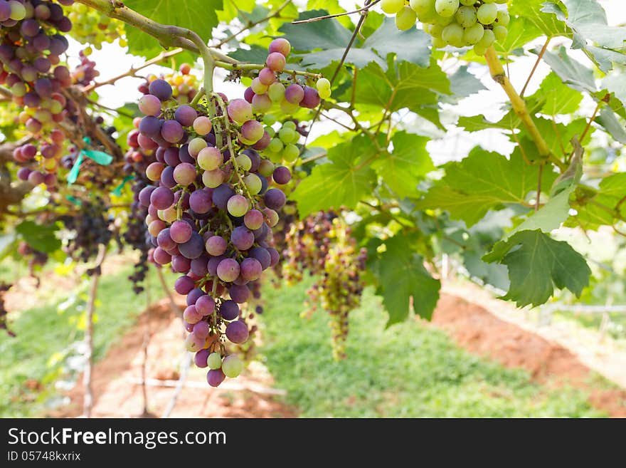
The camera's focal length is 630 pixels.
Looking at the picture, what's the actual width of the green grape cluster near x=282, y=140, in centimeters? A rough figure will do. 5 centimeters.
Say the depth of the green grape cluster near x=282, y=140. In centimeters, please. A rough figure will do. 60 centimeters.
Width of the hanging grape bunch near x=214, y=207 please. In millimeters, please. 115 millimeters.
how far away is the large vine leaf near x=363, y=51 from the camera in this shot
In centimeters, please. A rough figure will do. 70 centimeters.
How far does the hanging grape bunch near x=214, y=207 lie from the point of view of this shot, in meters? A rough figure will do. 0.53 meters.
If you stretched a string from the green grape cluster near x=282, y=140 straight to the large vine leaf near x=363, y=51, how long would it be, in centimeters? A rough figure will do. 17 centimeters.
